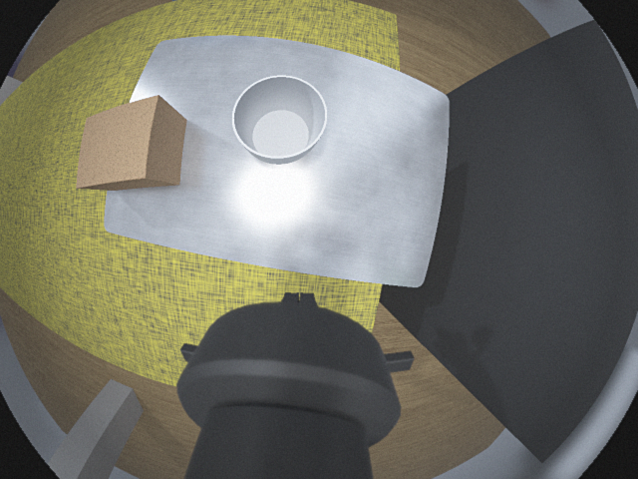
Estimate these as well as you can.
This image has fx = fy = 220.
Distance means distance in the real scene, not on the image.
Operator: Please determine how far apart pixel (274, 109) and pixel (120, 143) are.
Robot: 22.2 cm
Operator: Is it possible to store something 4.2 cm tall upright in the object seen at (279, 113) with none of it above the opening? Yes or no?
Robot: Yes
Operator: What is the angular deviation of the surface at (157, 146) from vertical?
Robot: 0 deg
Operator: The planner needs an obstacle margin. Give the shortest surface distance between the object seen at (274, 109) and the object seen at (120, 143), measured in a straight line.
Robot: 10.0 cm
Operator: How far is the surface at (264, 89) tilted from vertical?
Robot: 3 deg
